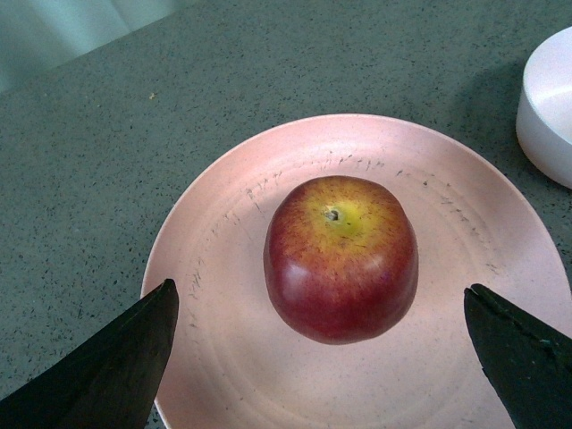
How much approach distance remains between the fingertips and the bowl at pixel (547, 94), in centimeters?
around 18.6cm
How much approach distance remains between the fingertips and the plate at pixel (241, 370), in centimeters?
around 5.3cm
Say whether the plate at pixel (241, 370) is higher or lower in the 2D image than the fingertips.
lower
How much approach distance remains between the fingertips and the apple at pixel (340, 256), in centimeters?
around 4.0cm
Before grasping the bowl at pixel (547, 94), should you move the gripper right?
yes
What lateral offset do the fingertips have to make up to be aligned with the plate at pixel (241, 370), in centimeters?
left by 3.3cm
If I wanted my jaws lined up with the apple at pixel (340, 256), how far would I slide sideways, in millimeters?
right by 14mm
